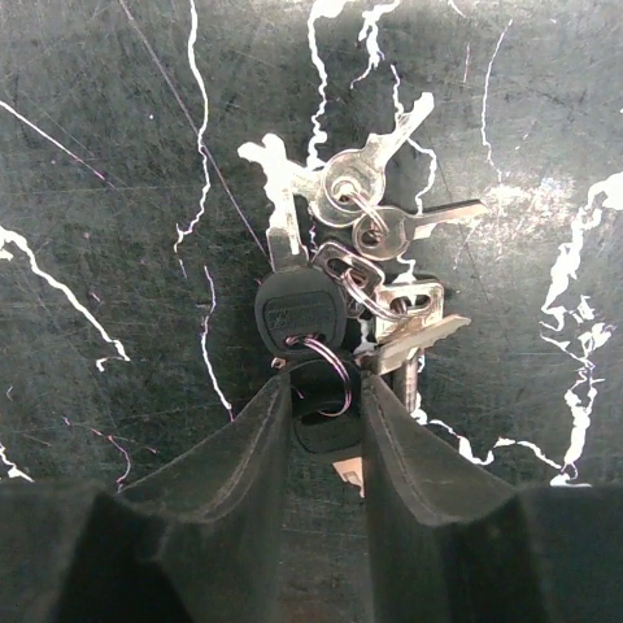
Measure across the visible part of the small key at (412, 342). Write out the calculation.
Real size ≈ 2.6 cm
Opposite edges: (370, 369), (456, 315)
Size in the image = √((456 - 370)² + (369 - 315)²) = 102 px
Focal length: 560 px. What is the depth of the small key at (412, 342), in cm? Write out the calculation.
Distance = focal length · real size / size in the image = 560 · 2.6 / 102 = 14.3 cm
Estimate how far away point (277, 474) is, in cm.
11.8
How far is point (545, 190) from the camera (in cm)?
13.3
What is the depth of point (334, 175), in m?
0.13
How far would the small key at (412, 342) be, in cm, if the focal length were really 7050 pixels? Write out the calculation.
Distance = focal length · real size / size in the image = 7050 · 2.6 / 102 = 179.7 cm
